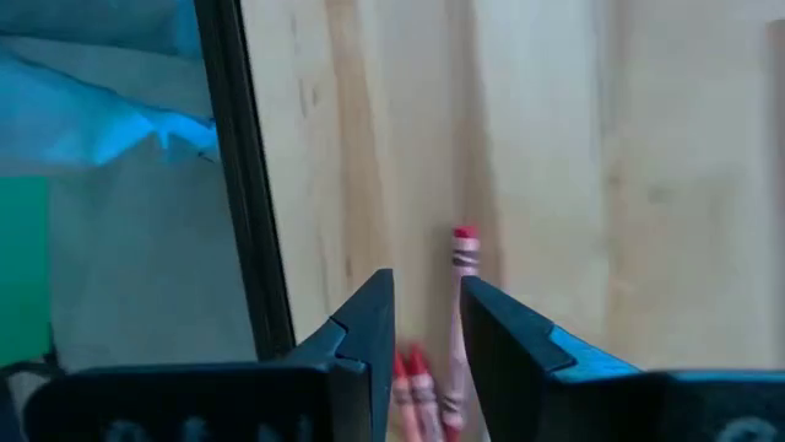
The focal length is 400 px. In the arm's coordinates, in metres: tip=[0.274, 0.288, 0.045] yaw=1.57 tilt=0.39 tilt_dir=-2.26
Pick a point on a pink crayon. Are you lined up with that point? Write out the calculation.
Pink crayon: pixel (464, 233)
Spot straight below the gripper: (463, 254)
Gap right in the picture ≈ 0.000 m
Gap up in the picture ≈ 0.008 m
Picture right, in the arm's axes = (cos(yaw), sin(yaw)) = (cos(1.57), sin(1.57)) = (0.001, 1.000)
Picture up, in the arm's axes = (-sin(yaw), cos(yaw)) = (-1.000, 0.001)
Move = gap right · picture right + gap up · picture up = 0.000 · (0.001, 1.000) + 0.008 · (-1.000, 0.001) = (-0.008, 0.000) m
Goal = tip + move = (0.274, 0.288) + (-0.008, 0.000) = (0.266, 0.288) m
Length of the move = √((-0.008)² + 0.000²) = 0.008 m
Lined up (within 0.02 m)? 0.008 < 0.02, so yes
